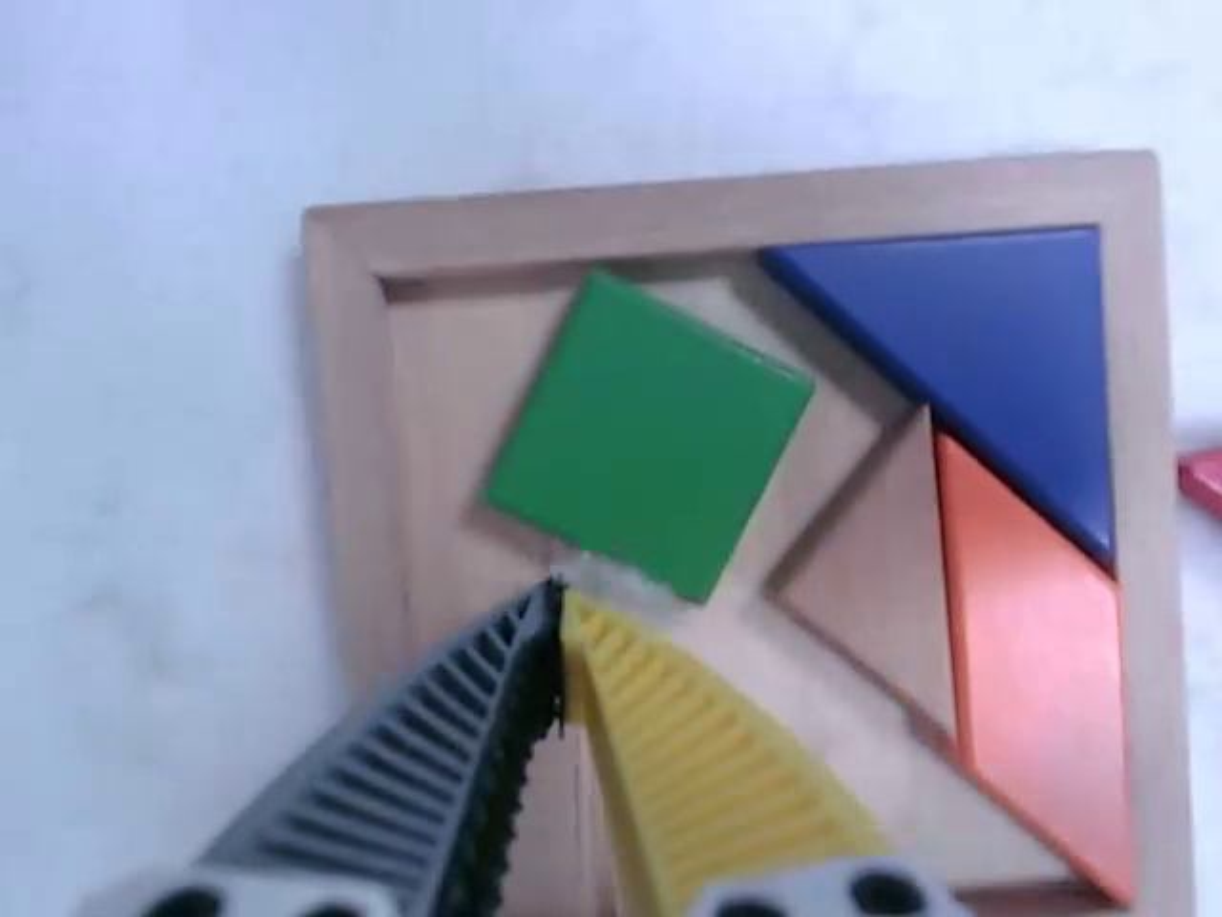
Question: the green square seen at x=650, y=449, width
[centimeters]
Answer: 3.7 cm or so.

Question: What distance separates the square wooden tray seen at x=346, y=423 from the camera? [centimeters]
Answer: 12.4 cm from the camera.

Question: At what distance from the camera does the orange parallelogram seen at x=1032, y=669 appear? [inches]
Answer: It's roughly 4.9 in from the lens.

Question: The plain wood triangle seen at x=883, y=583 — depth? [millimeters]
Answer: Roughly 125 mm.

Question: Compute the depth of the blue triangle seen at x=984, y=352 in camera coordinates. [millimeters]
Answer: Its depth is about 122 mm.

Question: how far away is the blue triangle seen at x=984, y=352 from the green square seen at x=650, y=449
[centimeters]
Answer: About 4.9 cm.

